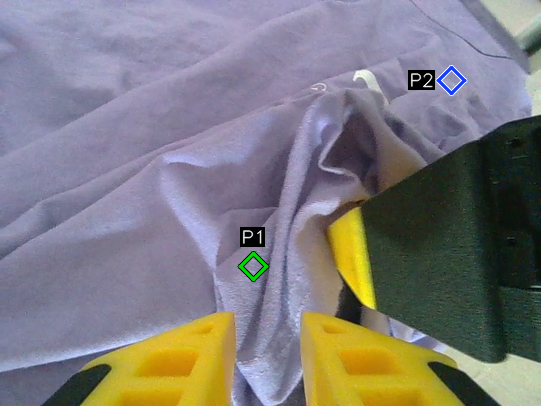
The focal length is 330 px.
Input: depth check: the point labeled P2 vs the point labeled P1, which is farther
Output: The point labeled P2
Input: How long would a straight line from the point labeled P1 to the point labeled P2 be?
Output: Approx. 26.5 cm
